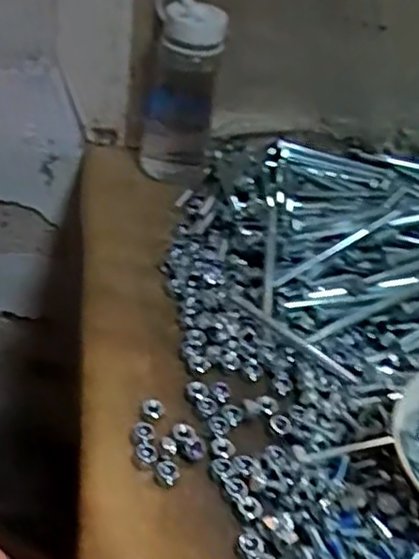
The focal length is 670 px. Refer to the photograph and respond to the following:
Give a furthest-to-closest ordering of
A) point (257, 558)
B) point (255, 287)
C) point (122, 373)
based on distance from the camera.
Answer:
point (255, 287) → point (122, 373) → point (257, 558)

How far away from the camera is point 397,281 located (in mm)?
628

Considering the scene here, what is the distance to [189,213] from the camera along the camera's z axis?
0.722m

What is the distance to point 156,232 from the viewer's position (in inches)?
27.33

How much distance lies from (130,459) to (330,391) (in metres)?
0.173

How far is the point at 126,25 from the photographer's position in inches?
30.34

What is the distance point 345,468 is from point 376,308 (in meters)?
0.170

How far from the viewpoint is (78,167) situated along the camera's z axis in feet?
2.732

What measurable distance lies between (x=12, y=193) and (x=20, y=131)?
0.265 feet

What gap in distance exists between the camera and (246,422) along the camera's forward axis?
0.503m

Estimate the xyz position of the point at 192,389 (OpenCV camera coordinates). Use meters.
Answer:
(-0.014, 0.086, 0.519)

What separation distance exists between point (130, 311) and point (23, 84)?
13.14 inches

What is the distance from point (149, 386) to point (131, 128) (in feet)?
1.249

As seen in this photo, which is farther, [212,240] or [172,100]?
[172,100]

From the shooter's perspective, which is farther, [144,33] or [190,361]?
[144,33]

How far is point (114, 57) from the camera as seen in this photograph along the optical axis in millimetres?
789

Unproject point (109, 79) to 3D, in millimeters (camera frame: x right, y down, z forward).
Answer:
(-116, -224, 799)

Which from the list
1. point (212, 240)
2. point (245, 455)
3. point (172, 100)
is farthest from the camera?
point (172, 100)

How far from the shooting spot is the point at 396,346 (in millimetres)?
578

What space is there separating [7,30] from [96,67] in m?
0.125

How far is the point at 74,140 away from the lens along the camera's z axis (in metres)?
0.822

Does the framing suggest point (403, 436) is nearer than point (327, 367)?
Yes

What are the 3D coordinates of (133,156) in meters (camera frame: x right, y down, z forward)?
(-0.090, -0.140, 0.809)
